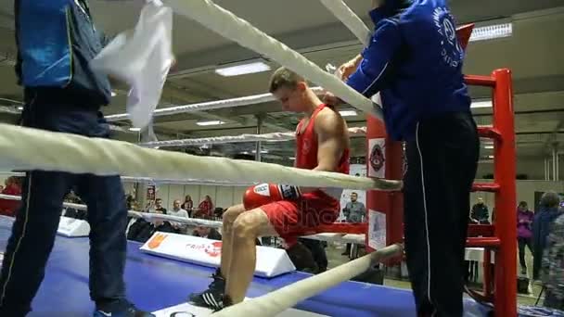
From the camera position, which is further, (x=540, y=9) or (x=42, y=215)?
(x=540, y=9)

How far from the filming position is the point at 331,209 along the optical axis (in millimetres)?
1523

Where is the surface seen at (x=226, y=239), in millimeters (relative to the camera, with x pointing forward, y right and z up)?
(1565, -207, -304)

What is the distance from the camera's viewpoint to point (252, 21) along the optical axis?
4887 millimetres

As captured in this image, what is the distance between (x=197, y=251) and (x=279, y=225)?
96cm

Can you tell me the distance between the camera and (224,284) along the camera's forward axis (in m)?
1.44

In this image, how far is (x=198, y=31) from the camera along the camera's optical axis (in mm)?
5277

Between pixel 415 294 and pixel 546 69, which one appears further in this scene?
pixel 546 69

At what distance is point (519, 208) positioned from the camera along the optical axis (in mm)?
8484

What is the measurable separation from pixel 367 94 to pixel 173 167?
2.74ft

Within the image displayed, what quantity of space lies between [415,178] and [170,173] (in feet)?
2.72

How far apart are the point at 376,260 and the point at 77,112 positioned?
908 mm

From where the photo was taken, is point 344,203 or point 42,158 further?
point 344,203

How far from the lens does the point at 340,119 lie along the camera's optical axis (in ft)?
4.94

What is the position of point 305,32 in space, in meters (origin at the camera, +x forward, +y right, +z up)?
(5.02, 0.28, 1.51)

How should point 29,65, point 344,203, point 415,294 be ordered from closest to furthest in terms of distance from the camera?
point 29,65, point 415,294, point 344,203

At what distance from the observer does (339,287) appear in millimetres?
1733

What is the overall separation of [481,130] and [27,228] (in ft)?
4.49

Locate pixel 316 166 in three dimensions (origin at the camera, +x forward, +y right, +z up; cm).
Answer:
(155, 13, -3)

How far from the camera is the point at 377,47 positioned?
3.84 ft

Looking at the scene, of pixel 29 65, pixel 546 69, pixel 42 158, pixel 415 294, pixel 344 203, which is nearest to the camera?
pixel 42 158

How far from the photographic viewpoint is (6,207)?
455 cm

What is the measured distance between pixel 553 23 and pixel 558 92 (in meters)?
2.70
